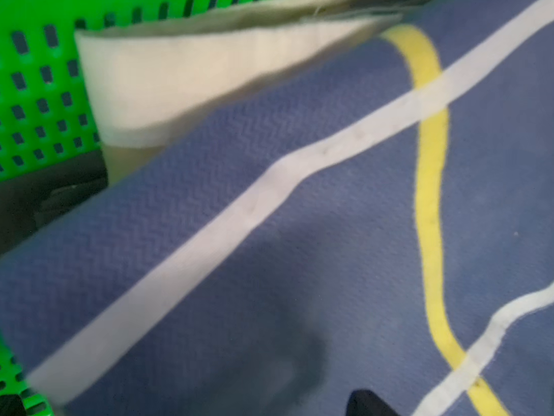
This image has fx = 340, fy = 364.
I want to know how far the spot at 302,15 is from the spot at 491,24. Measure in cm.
Approximately 5.4cm.
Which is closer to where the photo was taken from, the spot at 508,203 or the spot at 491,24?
The spot at 491,24.
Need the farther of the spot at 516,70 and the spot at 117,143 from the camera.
The spot at 516,70.
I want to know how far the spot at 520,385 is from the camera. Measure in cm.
Approximately 18.3cm.
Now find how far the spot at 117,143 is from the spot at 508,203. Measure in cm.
Approximately 13.8cm.
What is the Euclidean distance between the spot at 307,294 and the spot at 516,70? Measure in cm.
Approximately 9.4cm.
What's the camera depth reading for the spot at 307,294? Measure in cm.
Approximately 10.0cm.
